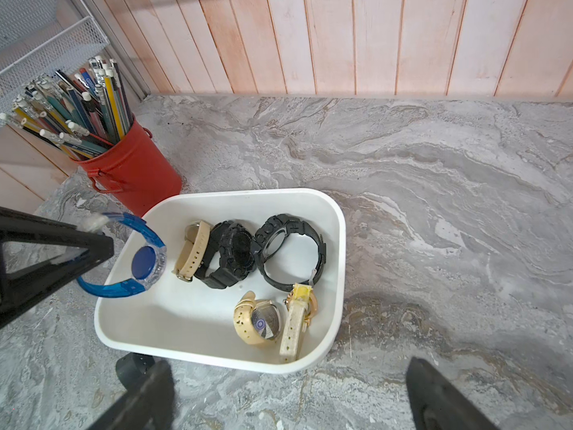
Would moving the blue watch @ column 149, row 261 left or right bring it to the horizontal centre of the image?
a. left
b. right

b.

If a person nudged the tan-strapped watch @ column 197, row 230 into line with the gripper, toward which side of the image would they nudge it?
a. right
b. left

a.

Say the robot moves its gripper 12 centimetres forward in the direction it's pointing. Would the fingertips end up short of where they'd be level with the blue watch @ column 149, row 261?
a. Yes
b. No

a.

